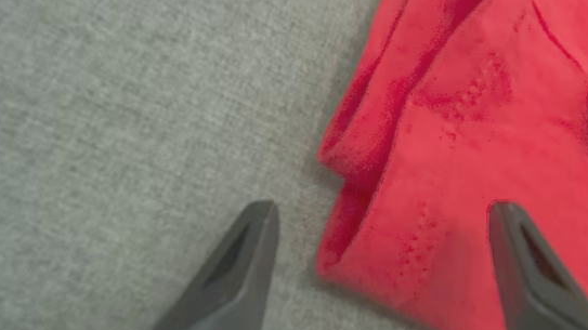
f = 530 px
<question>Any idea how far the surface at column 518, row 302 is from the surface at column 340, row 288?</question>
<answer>0.039 metres</answer>
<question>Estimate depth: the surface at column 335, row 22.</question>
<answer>0.133 metres</answer>
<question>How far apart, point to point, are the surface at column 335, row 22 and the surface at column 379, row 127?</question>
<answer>0.031 metres</answer>
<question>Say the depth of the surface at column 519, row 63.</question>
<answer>0.143 metres</answer>
